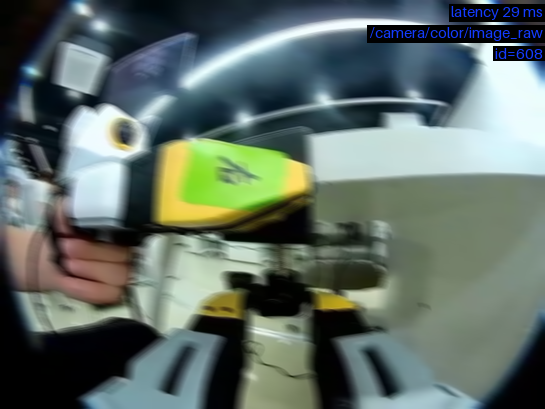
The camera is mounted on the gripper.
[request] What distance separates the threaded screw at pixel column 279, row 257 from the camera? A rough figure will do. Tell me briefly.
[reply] Approximately 10 centimeters.
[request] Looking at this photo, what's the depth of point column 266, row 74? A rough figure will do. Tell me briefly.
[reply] Approximately 231 centimeters.
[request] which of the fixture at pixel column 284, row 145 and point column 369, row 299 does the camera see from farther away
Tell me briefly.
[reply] I'd go with point column 369, row 299.
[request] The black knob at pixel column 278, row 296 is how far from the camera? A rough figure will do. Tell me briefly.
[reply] Close to 9 centimeters.
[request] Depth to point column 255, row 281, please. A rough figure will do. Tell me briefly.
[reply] It's 131 centimeters away.
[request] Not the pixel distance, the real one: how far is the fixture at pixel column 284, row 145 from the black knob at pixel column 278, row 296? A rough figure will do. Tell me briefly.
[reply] Approximately 8 centimeters.
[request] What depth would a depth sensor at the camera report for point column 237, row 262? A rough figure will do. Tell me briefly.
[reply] 312 centimeters or so.
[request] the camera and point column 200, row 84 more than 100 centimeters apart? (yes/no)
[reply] Yes.
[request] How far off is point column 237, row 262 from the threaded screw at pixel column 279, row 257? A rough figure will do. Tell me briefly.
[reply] Roughly 328 centimeters in a straight line.
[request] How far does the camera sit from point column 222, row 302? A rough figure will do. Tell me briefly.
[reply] 8 centimeters.
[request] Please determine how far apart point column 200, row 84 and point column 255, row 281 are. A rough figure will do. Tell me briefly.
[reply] Around 309 centimeters.
